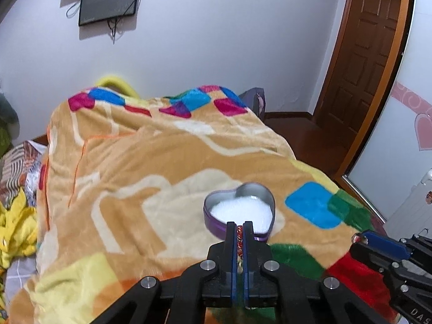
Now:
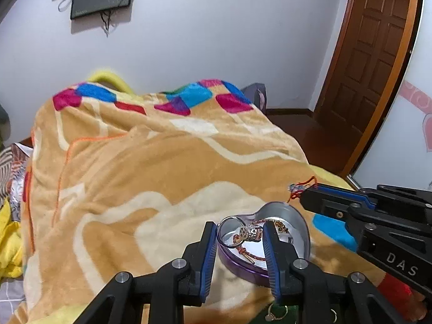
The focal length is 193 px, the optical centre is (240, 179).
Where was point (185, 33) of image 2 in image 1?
[187, 40]
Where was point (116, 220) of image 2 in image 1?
[126, 195]
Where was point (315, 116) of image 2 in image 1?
[314, 119]
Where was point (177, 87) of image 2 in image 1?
[179, 92]
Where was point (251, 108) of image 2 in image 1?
[246, 111]
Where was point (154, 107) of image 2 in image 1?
[159, 110]
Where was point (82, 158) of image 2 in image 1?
[96, 152]
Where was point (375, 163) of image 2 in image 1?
[370, 163]
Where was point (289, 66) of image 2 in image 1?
[288, 70]
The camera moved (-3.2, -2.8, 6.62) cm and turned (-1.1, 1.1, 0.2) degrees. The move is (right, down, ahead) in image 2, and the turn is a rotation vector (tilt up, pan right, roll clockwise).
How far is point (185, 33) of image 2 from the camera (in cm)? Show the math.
Same point in image 1: (187, 40)
Lens distortion: too large to triangulate
Depth by eye ≈ 97.1 cm
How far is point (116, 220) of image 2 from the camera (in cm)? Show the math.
Same point in image 1: (126, 195)
Lens distortion: too large to triangulate
Depth by eye ≈ 19.4 cm
